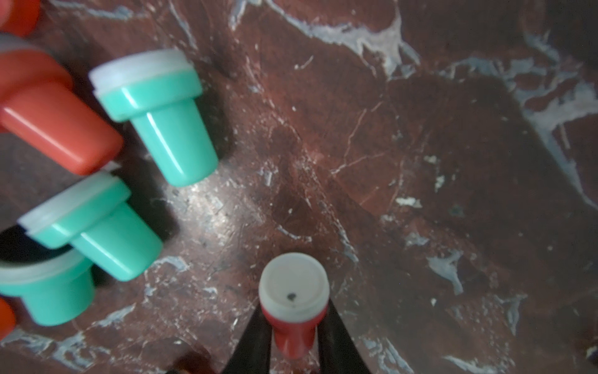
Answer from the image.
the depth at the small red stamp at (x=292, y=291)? 7.3 cm.
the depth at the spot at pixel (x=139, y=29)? 7.1 cm.
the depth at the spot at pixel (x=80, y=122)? 6.4 cm.
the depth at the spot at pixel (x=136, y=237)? 7.6 cm.
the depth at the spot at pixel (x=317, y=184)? 8.5 cm.
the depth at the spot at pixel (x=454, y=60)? 7.5 cm.
